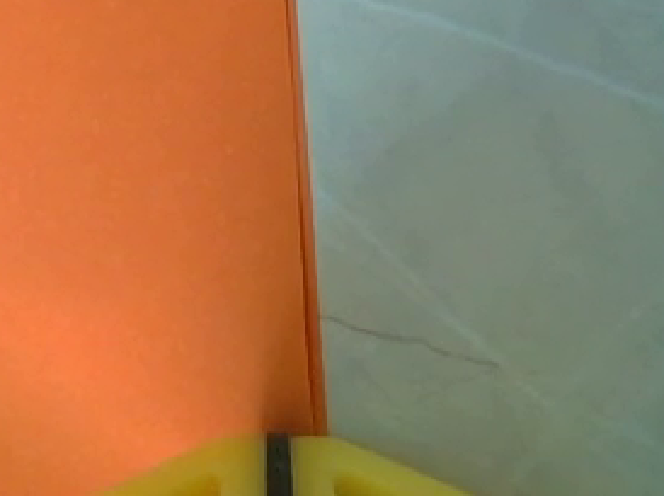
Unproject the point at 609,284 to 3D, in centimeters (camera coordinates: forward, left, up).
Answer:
(7.4, -2.1, -0.3)

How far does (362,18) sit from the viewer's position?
0.236ft

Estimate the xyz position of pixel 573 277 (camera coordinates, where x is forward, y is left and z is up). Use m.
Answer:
(0.074, -0.018, -0.002)

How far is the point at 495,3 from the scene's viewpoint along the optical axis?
6.7cm

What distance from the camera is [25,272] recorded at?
98 millimetres

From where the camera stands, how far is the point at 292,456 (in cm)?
8.7

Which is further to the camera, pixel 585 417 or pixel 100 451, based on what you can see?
pixel 100 451

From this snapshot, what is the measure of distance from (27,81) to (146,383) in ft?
0.11

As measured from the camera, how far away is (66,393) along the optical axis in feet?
0.34

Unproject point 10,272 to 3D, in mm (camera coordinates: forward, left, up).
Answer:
(99, 34, -3)

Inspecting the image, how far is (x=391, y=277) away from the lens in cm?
8.2

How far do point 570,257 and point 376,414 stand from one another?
2.5 centimetres

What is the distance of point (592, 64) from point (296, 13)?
2.3 cm

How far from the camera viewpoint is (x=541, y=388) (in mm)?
80

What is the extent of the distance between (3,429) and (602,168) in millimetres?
75

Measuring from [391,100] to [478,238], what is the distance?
0.01m

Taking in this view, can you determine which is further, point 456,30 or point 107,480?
point 107,480

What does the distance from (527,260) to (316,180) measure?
1.8 centimetres

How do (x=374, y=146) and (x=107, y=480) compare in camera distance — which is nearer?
(x=374, y=146)

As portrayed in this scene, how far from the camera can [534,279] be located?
0.249 ft

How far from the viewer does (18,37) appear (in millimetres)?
85
